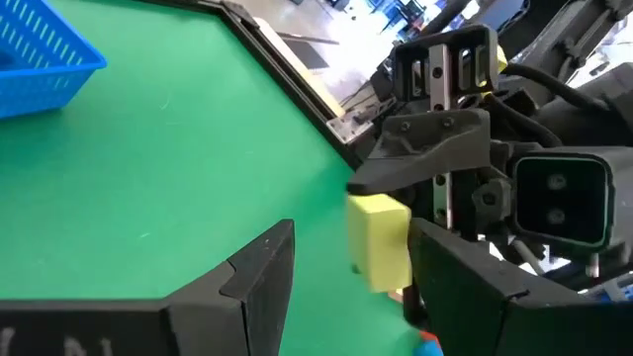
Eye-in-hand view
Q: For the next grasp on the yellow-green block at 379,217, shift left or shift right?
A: Right.
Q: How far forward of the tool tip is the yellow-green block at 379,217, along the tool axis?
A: ~8 mm.
